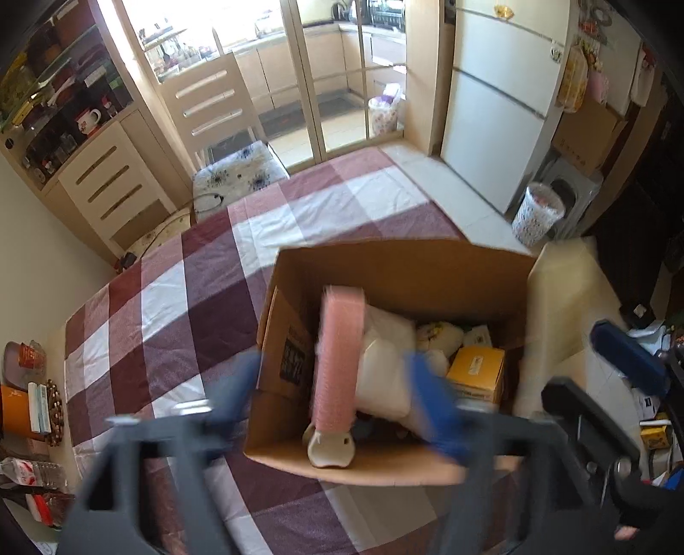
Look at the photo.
Prompt: Work out how far the surface at (151, 328) is from the surface at (343, 133).
[A] 2.44 meters [B] 1.16 meters [C] 1.68 meters
Response: C

Prompt: Given the surface at (357, 127) and the surface at (405, 289), return the one farther from the camera.
[A] the surface at (405, 289) [B] the surface at (357, 127)
Response: B

Prompt: Looking at this photo, is the surface at (171, 272) farther from the camera than the surface at (343, 133)?
[A] Yes [B] No
Response: B

Prompt: What's the depth of the surface at (151, 328) in this frame?
[A] 0.36 meters [B] 0.21 meters [C] 0.62 meters
Response: A

Prompt: Can you tell how far the surface at (405, 226) is from the camera?
[A] 0.39 meters [B] 0.24 meters
Response: A

Prompt: Estimate depth: the surface at (210, 321).
[A] 1.18 meters [B] 0.19 meters [C] 0.35 meters [D] 0.64 meters
Response: C

